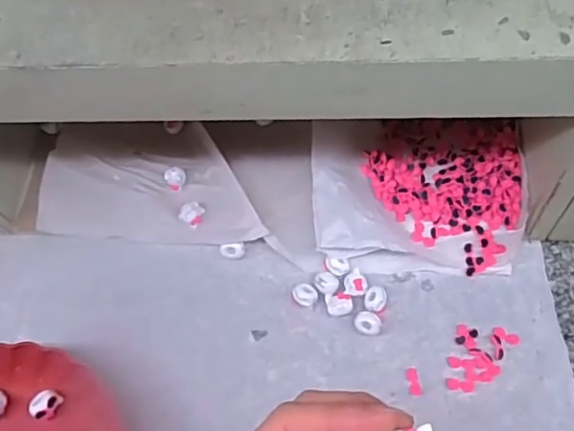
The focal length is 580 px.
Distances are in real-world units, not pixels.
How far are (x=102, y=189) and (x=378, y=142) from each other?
305 mm

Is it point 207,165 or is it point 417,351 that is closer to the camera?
point 417,351

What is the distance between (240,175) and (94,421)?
0.279m

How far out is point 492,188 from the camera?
1.886 ft

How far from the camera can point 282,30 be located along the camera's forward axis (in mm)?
367

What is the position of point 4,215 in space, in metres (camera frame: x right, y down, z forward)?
(-0.304, -0.002, 0.650)

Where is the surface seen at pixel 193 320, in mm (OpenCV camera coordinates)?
(-93, 105, 599)

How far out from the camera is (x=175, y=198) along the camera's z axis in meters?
0.628

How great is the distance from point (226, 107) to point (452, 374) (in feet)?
1.082

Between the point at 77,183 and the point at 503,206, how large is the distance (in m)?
0.449

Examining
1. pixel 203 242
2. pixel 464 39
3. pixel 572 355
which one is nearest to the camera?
pixel 464 39

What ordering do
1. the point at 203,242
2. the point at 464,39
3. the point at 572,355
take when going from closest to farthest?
1. the point at 464,39
2. the point at 572,355
3. the point at 203,242

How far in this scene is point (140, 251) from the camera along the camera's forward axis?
622 millimetres

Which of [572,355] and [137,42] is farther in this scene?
[572,355]

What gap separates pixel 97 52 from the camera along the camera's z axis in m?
0.378

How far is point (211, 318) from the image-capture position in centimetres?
59.7

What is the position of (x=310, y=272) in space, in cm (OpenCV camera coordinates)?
(2.6, 5.7, 59.2)

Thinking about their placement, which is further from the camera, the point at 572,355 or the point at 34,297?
the point at 34,297

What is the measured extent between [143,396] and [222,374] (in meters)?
0.076

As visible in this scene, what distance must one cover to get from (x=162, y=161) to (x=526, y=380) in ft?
1.435

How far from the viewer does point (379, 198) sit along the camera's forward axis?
0.596 metres

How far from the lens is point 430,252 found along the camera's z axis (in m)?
0.578

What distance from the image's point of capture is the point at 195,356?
57.9 centimetres
